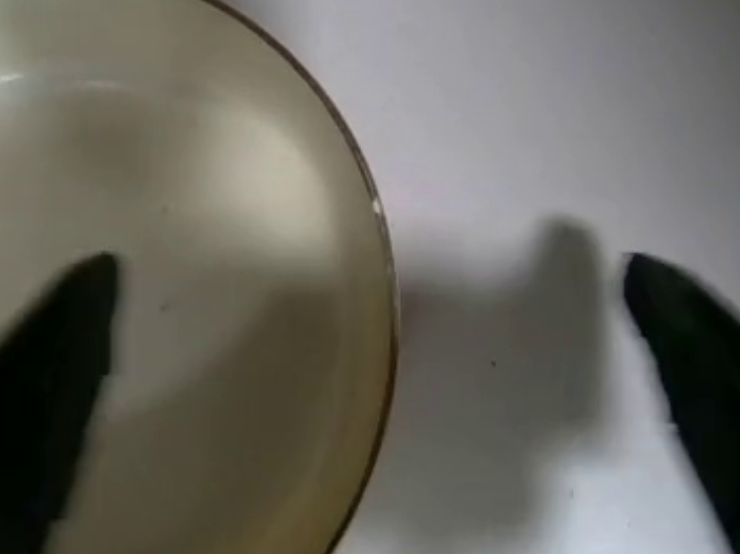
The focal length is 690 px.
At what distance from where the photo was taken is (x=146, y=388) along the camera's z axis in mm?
170

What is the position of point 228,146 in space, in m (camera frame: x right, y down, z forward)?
(-0.035, -0.032, 0.167)

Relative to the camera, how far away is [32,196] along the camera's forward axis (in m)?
0.174

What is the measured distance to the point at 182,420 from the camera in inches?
6.71

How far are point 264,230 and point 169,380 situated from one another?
45 mm

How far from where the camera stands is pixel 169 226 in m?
0.176

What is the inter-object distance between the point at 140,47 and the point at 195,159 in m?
0.029

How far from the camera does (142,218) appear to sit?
0.579 ft

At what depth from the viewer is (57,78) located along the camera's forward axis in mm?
165

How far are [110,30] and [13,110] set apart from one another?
0.036 m

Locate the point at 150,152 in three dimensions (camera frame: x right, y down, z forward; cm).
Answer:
(-5.6, -3.2, 17.3)

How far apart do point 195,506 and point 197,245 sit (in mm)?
64

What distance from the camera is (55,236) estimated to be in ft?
0.576

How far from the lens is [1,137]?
168 mm

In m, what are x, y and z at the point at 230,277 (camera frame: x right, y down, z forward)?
(-0.035, 0.000, 0.171)

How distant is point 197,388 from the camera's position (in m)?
0.171
